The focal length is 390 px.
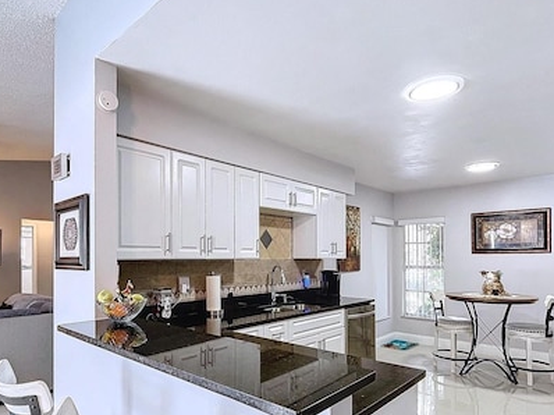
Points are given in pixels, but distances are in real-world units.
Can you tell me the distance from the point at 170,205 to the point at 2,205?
536 centimetres

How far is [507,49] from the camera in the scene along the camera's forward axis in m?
2.15

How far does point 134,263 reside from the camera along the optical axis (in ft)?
9.41

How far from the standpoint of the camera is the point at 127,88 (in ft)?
8.08

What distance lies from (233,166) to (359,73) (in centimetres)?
130

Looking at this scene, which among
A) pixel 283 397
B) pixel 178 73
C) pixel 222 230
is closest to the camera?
pixel 283 397

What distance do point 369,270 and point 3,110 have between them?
199 inches

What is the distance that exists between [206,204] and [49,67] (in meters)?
1.48

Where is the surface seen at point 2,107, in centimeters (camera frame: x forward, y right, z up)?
(352, -251, 89)

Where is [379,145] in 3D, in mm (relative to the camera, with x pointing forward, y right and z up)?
(3881, 948, 559)

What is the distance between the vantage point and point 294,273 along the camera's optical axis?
4.59 meters

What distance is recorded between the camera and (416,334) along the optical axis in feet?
20.5

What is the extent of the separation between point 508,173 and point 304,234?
2.79 m

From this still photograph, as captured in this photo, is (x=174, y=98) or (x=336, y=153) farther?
(x=336, y=153)

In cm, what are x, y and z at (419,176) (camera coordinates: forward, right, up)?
(529, 182, 37)

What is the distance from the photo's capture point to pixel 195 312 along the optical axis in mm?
3236

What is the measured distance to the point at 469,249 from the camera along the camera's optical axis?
5896mm

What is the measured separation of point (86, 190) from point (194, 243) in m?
1.00

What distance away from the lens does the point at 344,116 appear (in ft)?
10.1

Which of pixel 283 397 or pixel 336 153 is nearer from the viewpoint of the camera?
pixel 283 397

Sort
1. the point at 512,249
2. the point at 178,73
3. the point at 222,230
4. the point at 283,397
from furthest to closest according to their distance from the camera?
the point at 512,249
the point at 222,230
the point at 178,73
the point at 283,397

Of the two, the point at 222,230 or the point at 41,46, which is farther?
the point at 222,230

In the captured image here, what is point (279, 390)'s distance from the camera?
960 mm
